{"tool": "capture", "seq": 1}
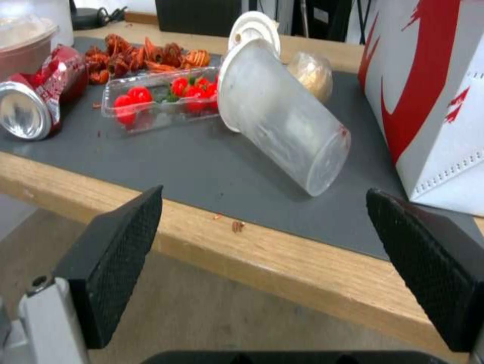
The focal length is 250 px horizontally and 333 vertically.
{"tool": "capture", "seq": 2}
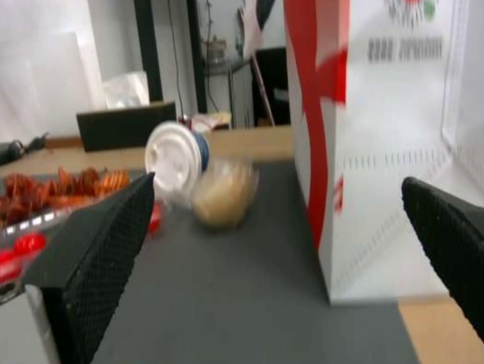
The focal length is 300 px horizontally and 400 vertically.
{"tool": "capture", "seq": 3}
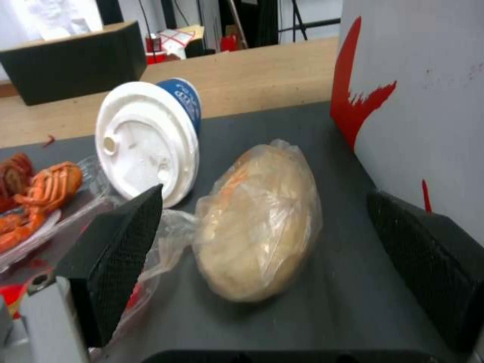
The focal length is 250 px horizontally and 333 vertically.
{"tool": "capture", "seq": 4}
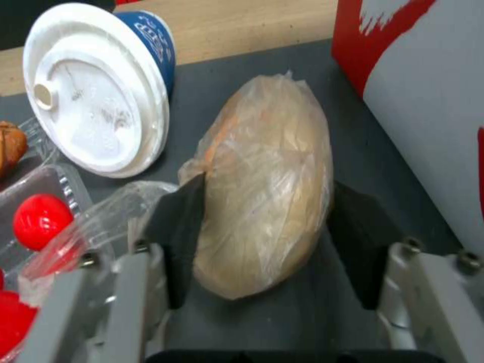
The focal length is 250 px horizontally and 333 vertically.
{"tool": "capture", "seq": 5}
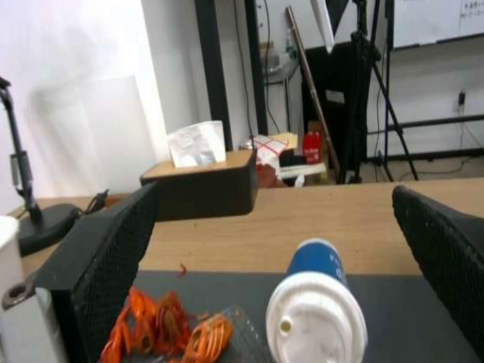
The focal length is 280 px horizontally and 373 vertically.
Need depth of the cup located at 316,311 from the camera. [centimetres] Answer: 23.9 centimetres
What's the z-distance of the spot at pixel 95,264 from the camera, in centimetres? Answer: 7.8 centimetres
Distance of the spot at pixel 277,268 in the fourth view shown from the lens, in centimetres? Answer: 10.1 centimetres
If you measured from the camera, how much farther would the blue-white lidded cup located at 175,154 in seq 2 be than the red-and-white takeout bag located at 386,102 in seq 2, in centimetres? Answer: 23.7 centimetres
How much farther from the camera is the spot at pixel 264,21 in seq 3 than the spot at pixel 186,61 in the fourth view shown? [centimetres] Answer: 178.8 centimetres
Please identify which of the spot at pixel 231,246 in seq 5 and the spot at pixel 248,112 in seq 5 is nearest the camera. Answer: The spot at pixel 231,246 in seq 5
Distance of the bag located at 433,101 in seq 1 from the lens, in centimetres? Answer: 21.4 centimetres
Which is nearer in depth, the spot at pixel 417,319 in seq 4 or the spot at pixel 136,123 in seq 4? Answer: The spot at pixel 417,319 in seq 4
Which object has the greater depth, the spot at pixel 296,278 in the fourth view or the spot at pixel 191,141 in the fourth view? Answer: The spot at pixel 191,141 in the fourth view
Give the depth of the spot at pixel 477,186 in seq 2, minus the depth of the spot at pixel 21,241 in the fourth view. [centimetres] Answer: 8.5 centimetres
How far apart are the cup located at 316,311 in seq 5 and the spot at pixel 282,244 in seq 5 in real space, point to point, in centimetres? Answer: 22.5 centimetres
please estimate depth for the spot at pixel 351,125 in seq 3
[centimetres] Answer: 23.3 centimetres
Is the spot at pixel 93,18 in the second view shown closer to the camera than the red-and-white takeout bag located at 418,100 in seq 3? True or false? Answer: False
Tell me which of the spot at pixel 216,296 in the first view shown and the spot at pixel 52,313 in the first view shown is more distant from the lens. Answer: The spot at pixel 216,296 in the first view shown
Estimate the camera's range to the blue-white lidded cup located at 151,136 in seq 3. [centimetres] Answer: 20.0 centimetres
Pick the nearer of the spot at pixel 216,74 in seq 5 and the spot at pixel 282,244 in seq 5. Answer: The spot at pixel 282,244 in seq 5
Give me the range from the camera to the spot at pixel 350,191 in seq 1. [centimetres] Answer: 25.4 centimetres
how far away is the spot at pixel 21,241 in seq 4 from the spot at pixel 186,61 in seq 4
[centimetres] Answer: 21.8 centimetres
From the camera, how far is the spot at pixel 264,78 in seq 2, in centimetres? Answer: 275.6 centimetres
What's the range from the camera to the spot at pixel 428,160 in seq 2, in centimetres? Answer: 22.3 centimetres
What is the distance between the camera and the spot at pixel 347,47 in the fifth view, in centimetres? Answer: 219.6 centimetres
